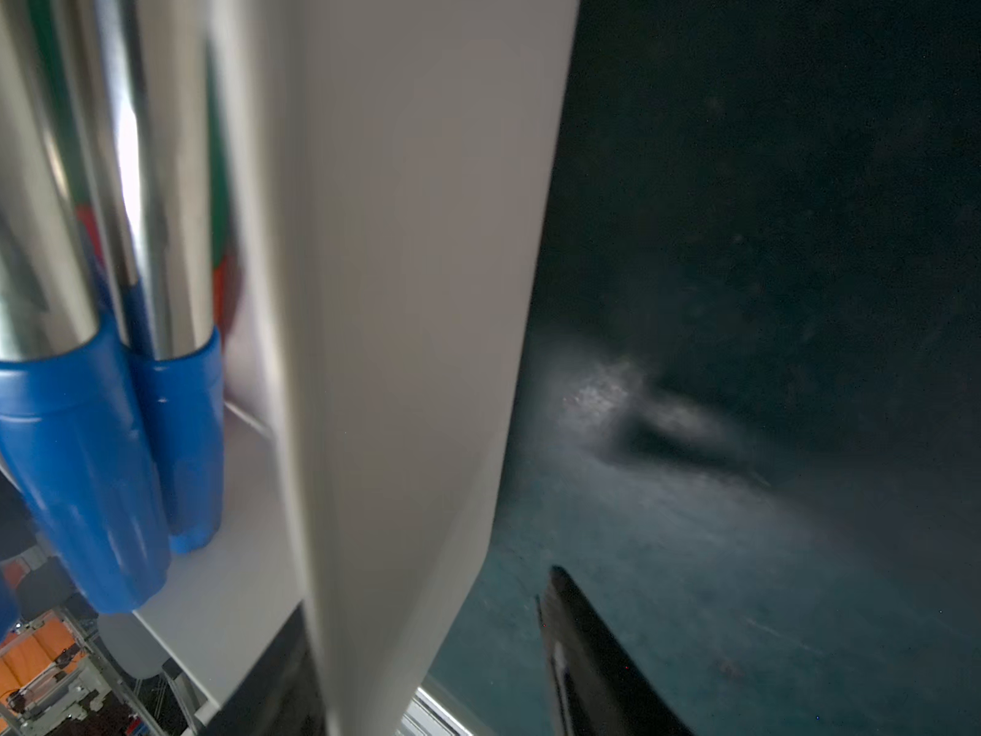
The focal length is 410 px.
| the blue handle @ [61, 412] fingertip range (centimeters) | 8.9 |
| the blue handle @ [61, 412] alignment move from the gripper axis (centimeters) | 7.9 to the left and 4.0 up |
